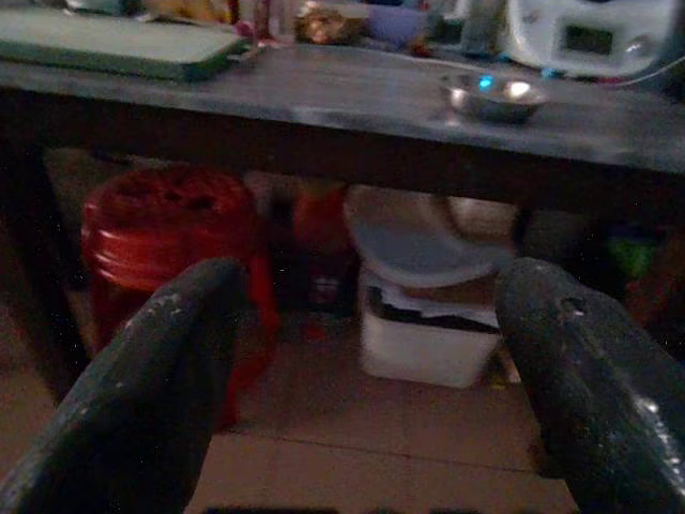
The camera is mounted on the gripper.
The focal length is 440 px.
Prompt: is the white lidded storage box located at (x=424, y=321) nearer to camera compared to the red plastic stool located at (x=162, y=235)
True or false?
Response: false

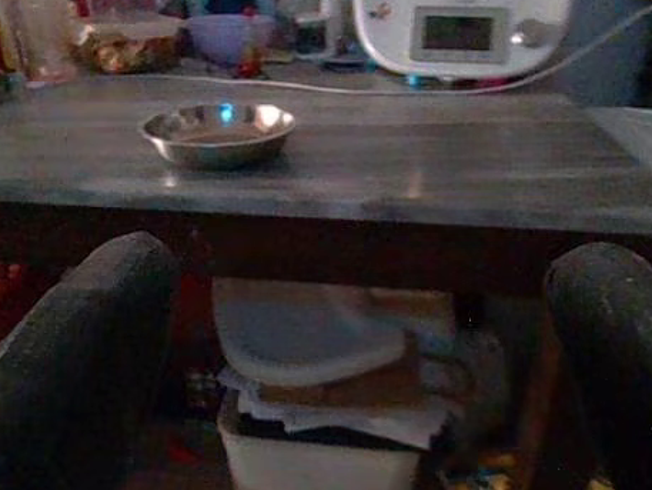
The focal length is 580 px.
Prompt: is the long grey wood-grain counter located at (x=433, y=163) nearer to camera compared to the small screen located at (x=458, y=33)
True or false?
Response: true

